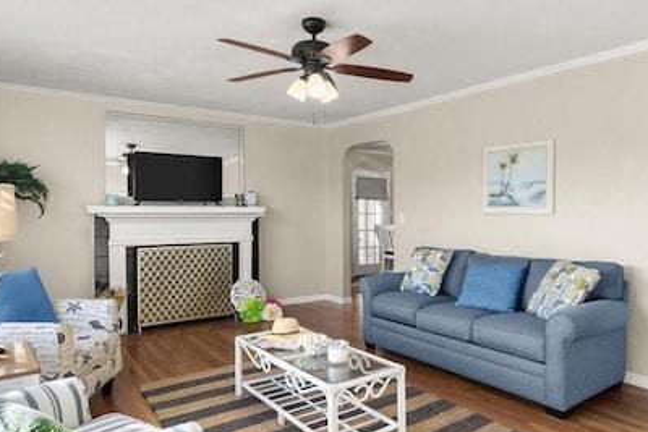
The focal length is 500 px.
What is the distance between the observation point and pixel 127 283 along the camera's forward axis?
5.43 m

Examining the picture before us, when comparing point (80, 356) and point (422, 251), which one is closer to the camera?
point (80, 356)

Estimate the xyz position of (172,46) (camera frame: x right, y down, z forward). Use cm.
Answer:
(-107, -123, 371)

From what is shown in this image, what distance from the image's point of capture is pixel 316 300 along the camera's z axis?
6.84 m

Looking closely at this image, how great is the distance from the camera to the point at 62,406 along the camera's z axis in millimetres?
2056

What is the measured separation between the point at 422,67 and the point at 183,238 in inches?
128

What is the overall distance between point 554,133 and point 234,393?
10.5 feet

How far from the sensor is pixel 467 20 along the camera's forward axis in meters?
3.03

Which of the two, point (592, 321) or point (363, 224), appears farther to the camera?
point (363, 224)

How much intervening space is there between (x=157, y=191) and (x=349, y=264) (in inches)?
102

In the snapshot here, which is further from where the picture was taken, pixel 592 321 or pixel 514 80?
pixel 514 80

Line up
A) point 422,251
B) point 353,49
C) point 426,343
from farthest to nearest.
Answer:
point 422,251 → point 426,343 → point 353,49

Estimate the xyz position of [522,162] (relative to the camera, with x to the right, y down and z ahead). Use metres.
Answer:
(1.75, -0.47, 4.19)

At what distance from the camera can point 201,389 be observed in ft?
11.8

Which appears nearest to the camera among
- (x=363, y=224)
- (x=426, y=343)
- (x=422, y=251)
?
(x=426, y=343)

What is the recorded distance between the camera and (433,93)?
492 cm

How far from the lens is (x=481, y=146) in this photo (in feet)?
15.0

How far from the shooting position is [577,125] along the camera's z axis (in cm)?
375

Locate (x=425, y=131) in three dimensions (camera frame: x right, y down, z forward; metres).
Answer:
(1.11, -0.91, 5.28)

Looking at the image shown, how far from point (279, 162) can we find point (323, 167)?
2.21ft

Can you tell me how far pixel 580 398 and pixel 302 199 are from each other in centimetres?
446

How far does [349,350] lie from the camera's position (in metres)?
2.94

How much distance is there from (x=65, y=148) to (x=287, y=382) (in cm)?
365
